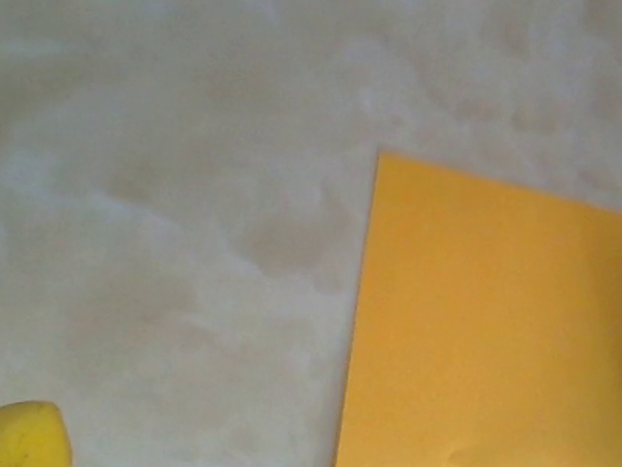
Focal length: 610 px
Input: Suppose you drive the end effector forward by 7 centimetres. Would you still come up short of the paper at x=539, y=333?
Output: Yes
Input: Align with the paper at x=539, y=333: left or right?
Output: right
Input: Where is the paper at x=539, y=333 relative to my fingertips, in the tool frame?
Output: 6.0 centimetres right, 5.8 centimetres down and 10.3 centimetres forward
